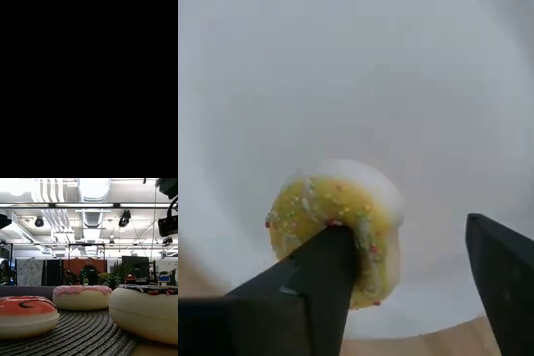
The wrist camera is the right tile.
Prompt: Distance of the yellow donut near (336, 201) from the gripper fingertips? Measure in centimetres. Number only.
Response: 3.3

